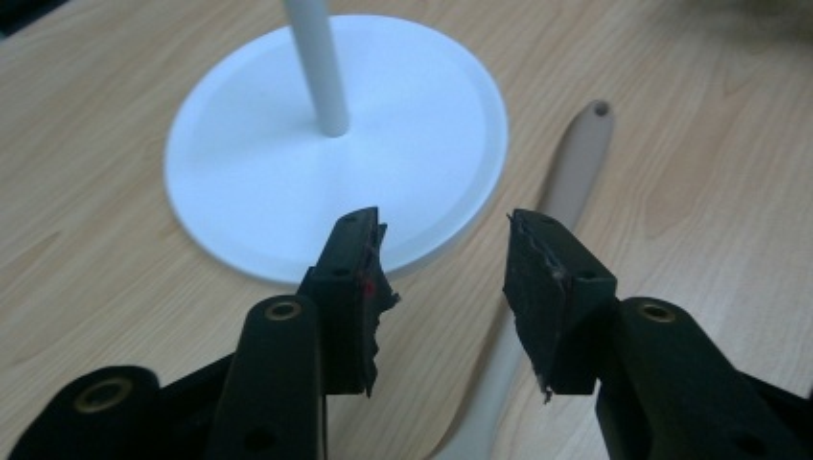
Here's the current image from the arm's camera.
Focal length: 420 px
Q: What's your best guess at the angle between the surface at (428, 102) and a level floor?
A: 1 degree
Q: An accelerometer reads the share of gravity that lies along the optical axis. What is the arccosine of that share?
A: 27 degrees
